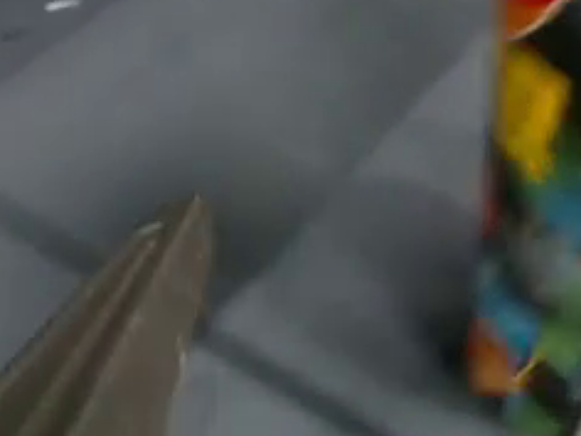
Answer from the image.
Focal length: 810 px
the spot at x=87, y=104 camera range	0.371 meters
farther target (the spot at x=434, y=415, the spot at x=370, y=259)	The spot at x=370, y=259
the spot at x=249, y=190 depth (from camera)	0.324 meters
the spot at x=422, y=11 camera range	0.388 meters
